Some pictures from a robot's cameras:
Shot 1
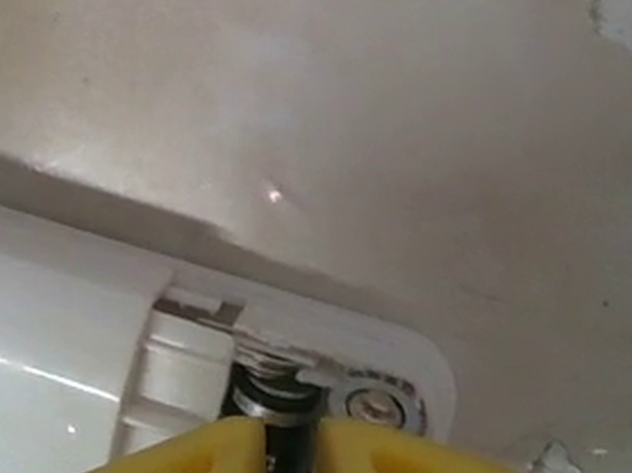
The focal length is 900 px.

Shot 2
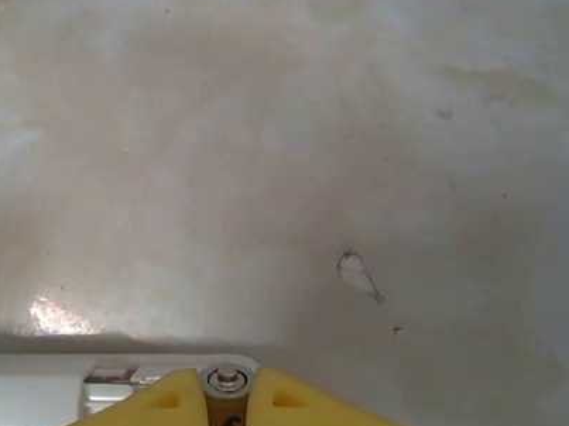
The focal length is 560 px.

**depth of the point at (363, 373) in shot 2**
The point at (363, 373) in shot 2 sits 0.118 m from the camera.

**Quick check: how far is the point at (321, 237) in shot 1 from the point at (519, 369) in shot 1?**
In the real scene, the point at (321, 237) in shot 1 and the point at (519, 369) in shot 1 are separated by 0.028 m, point to point.

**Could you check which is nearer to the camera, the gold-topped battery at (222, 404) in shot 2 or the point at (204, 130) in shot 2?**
Measured from the camera, the closer of the gold-topped battery at (222, 404) in shot 2 and the point at (204, 130) in shot 2 is the gold-topped battery at (222, 404) in shot 2.

